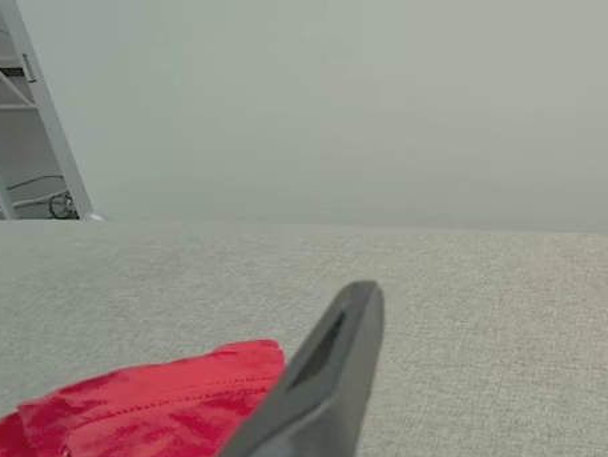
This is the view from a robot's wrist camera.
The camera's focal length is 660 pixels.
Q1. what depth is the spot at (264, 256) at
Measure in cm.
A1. about 49.7 cm

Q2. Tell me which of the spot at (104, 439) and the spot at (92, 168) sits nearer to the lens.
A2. the spot at (104, 439)

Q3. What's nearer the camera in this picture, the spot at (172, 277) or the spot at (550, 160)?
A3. the spot at (172, 277)

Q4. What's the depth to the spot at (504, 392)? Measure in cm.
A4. about 30.2 cm

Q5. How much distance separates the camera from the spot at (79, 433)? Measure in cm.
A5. about 27.0 cm

